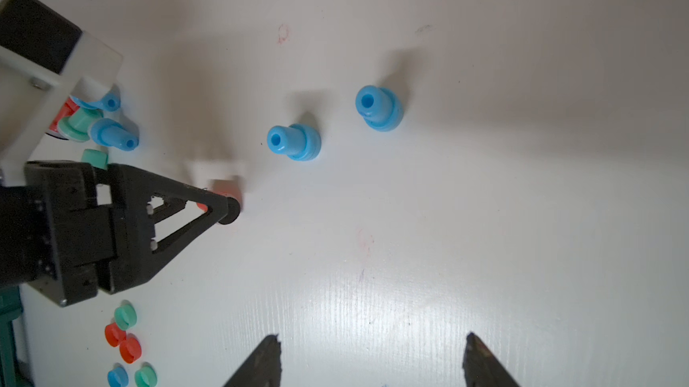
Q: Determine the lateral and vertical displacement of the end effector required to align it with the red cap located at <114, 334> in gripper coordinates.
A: left: 31.1 centimetres and down: 18.9 centimetres
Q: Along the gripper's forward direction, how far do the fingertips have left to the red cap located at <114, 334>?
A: about 15.5 centimetres
